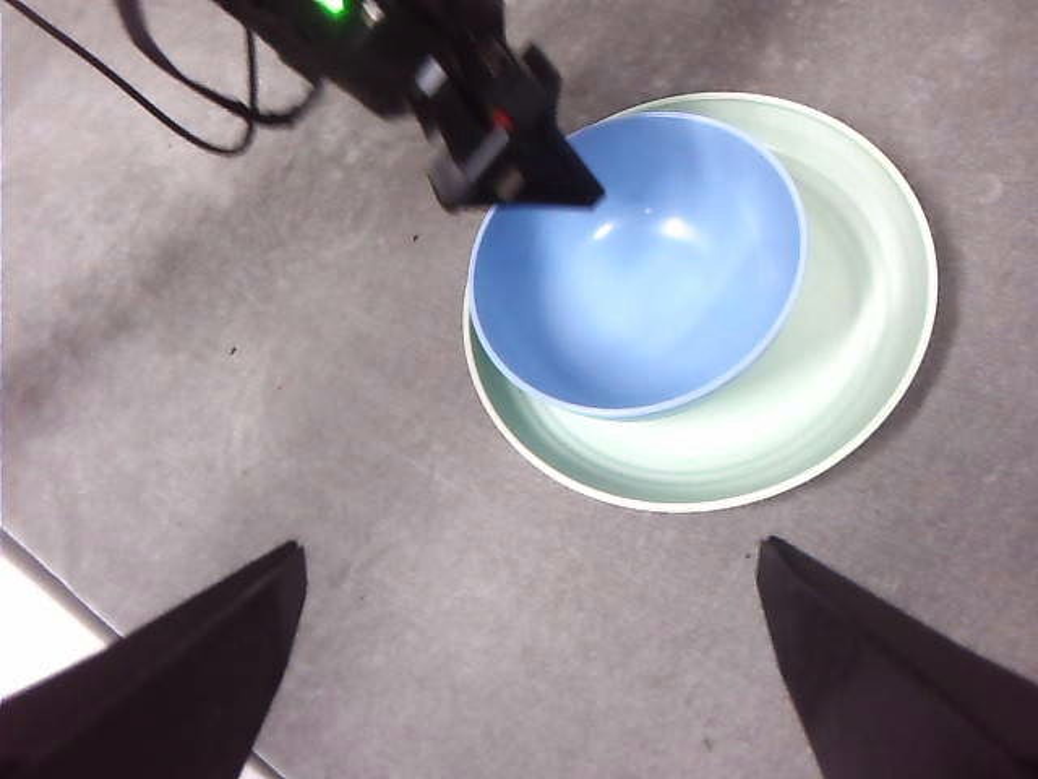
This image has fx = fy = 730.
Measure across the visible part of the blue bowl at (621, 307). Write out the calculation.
Real span ~ 13.6 cm
Edges: (517, 385), (765, 151)
Apparent span = sqrt((765 - 517)**2 + (385 - 151)**2) = 341 px
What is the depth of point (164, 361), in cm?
42.4
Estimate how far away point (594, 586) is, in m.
0.308
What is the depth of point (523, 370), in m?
0.302
